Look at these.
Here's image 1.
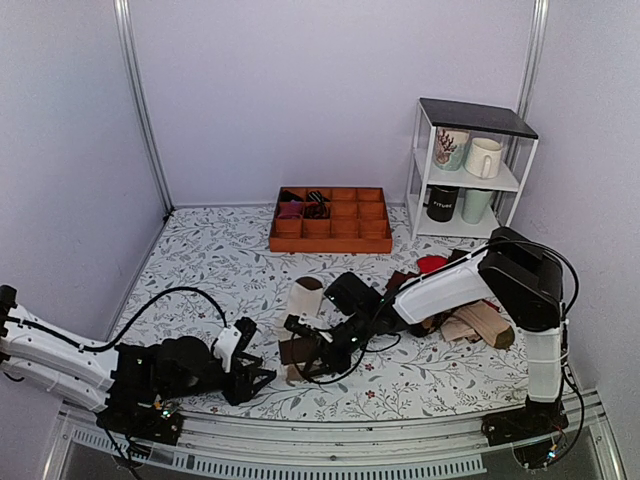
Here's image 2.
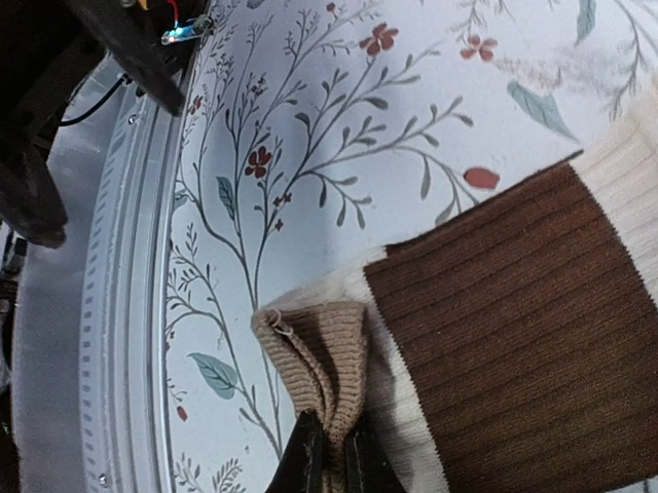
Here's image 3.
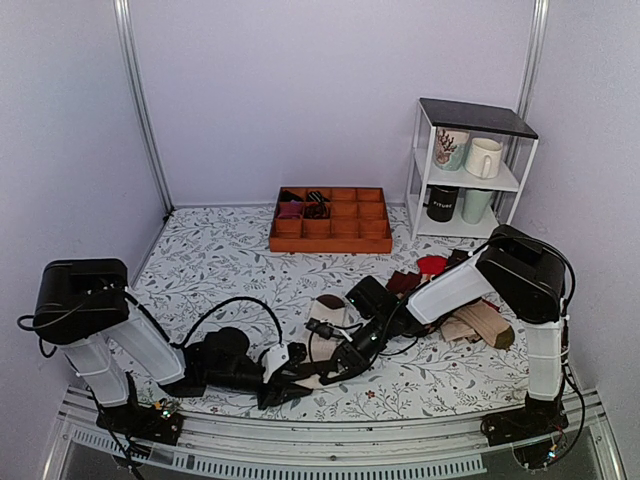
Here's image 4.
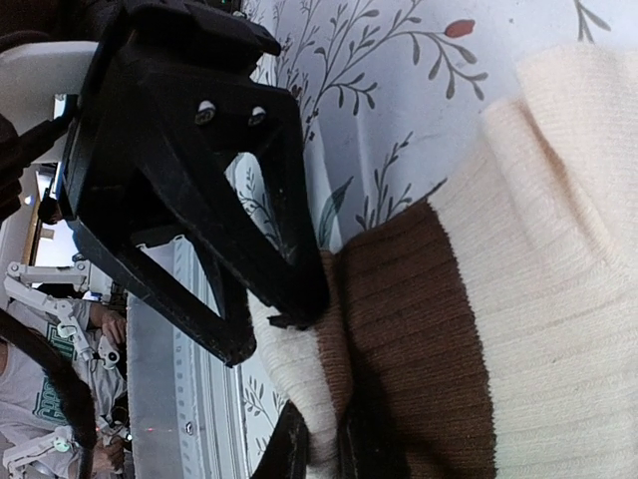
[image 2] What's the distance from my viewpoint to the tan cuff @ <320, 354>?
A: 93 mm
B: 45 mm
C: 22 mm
A

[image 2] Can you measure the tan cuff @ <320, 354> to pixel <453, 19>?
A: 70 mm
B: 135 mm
B

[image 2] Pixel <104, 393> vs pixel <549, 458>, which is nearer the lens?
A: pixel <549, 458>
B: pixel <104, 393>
A

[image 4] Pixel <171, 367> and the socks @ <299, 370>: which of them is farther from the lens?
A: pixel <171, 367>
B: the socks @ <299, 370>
A

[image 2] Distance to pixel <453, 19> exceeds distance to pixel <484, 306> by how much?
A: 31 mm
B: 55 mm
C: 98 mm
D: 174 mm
A

